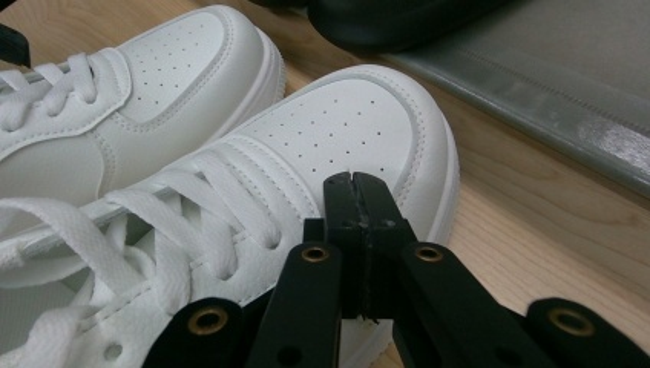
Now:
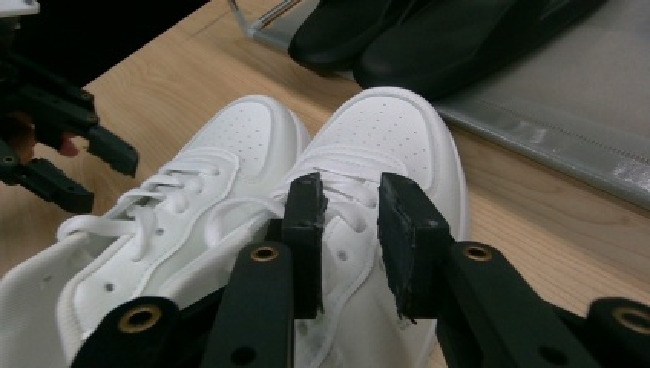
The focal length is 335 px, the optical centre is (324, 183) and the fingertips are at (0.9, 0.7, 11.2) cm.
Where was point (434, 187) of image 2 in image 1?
[406, 186]
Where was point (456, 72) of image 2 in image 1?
[438, 14]
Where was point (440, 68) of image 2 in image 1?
[419, 7]
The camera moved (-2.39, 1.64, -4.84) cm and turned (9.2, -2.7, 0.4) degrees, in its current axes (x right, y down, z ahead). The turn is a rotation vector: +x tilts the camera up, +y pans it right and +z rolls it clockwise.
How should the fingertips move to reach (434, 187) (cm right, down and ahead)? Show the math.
Match in image 1: (406, 186)
Lens distortion: small
Without the rotation = (406, 186) rotated by (-9.2, 2.7, -0.4) degrees = (425, 240)
Shift in y = 240 - 187 = 53 px
Pixels from centre = 240 - 183 = 57 px
Depth = (focal length × move down - pixels from centre × move ahead) / shift = (335 × 1.64 - 57 × (-4.84)) / 53 = (549.4 - (-275.88)) / 53 = 825.28 / 53 = 15.6 cm
Right of the camera = (x - centre x) × depth / focal length = (434 - 324) × 15.6 / 335 = 5.1 cm
Down from the camera = (y - centre y) × depth / focal length = (187 - 183) × 15.6 / 335 = 0.2 cm
From the fingertips = (right, down, depth) - fingertips = (5.1, 0.2, 15.6) - (0.9, 0.7, 11.2) = (4.2, -0.5, 4.4) cm
Would closing now pinch that exact spot? no
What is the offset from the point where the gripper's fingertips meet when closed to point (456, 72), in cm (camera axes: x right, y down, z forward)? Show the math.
Match in image 1: (438, 14)
Lens distortion: small
Without the rotation = (438, 14) rotated by (-9.2, 2.7, -0.4) degrees = (447, 74)
Shift in x = 447 - 456 = -9 px, too small to triangulate
Depth ≈ 23.9 cm
Right of the camera = (x - centre x) × depth / focal length = (456 - 324) × 23.9 / 335 = 9.4 cm
Down from the camera = (y - centre y) × depth / focal length = (72 - 183) × 23.9 / 335 = -7.9 cm
From the fingertips = (right, down, depth) - fingertips = (9.4, -7.9, 23.9) - (0.9, 0.7, 11.2) = (8.5, -8.6, 12.7) cm
Would closing now pinch that exact spot? no
